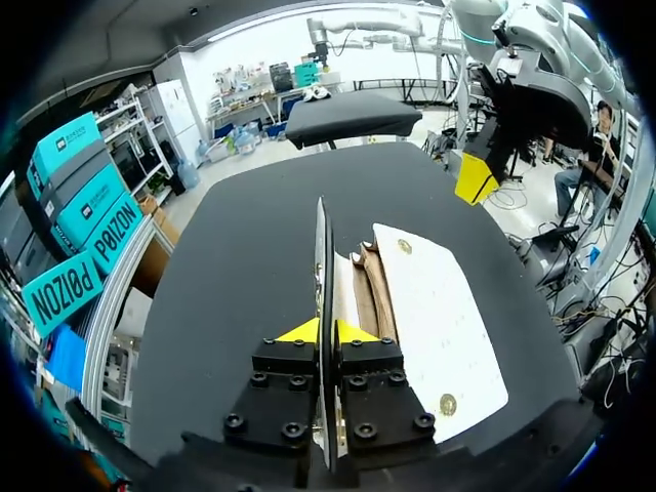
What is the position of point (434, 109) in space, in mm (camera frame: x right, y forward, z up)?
(2274, 3561, 2887)

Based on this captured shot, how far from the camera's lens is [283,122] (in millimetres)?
3564

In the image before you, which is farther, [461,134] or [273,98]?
[273,98]

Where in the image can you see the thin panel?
(321, 267)

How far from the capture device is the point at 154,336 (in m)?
0.28

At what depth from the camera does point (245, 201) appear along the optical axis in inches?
20.56

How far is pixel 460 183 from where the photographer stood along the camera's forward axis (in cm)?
15.9

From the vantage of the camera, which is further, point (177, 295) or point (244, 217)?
point (244, 217)

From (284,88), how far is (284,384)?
4.53 m

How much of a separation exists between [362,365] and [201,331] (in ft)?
1.01

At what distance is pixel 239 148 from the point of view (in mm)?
3198

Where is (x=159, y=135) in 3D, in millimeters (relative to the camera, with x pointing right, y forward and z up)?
(-2802, 2455, 1811)

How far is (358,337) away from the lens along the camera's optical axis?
93 mm

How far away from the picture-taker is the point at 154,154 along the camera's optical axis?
92.72 inches

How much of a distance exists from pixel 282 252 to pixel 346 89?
437.5 centimetres

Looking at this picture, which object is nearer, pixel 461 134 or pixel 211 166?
pixel 461 134

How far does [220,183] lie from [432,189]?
0.64 m

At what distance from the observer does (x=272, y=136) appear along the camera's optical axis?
3.63 meters
